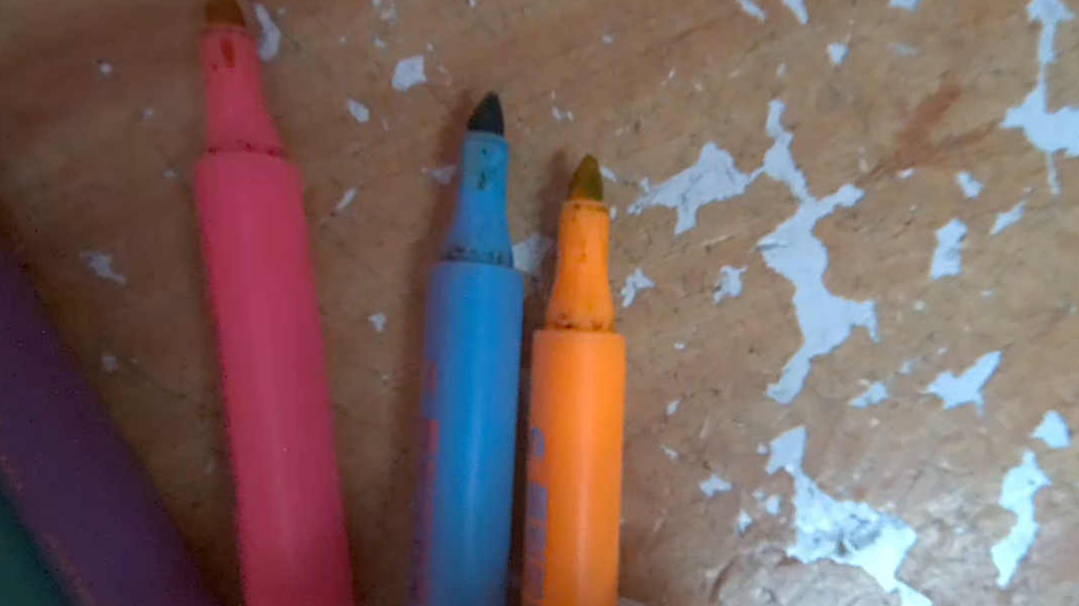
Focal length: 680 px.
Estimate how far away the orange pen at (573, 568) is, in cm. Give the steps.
Physical size ~ 1.5 cm
Edge pixels: (523, 567), (616, 570)
Size in the image = sqrt((616 - 523)**2 + (570 - 567)**2) = 93 px
Distance from the camera = focal length * physical size / size in the image = 680 * 1.5 / 93 = 11.0 cm
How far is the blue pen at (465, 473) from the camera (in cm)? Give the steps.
Physical size ~ 1.4 cm
Edge pixels: (422, 471), (513, 477)
Size in the image = sqrt((513 - 422)**2 + (477 - 471)**2) = 91 px
Distance from the camera = focal length * physical size / size in the image = 680 * 1.4 / 91 = 10.5 cm
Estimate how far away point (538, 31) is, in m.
0.117
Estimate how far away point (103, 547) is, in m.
0.100
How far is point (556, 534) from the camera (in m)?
0.105
